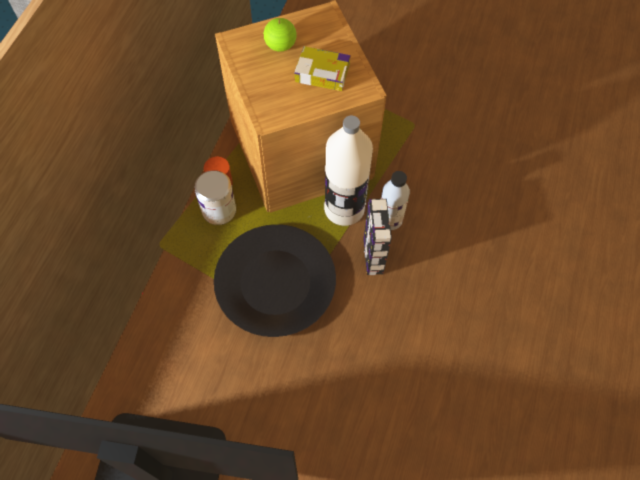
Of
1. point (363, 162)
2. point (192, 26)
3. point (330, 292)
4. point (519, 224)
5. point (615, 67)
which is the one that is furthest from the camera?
point (192, 26)

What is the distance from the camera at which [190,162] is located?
2221mm

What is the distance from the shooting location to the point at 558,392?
1302 mm

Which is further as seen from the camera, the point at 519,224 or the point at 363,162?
the point at 519,224

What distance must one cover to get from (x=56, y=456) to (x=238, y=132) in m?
1.089

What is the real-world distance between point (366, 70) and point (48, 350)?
3.405 feet

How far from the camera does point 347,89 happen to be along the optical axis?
4.153 ft

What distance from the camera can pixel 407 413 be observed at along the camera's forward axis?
1.282 meters

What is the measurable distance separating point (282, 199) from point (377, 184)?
22.2 centimetres

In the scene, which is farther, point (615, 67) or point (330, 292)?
point (615, 67)

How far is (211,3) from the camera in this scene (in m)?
1.999

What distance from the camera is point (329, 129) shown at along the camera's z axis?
1.280 metres

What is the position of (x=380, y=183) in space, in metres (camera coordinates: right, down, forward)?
(0.136, -0.127, 1.510)

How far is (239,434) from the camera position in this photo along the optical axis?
1.262m

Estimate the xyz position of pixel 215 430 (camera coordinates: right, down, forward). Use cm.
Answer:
(-19.5, 35.5, 125.5)

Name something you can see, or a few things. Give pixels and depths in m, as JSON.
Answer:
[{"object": "box", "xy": [377, 236], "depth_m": 1.259}]

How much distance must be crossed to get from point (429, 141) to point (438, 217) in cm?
20.0

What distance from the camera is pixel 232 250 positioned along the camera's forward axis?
55.56 inches
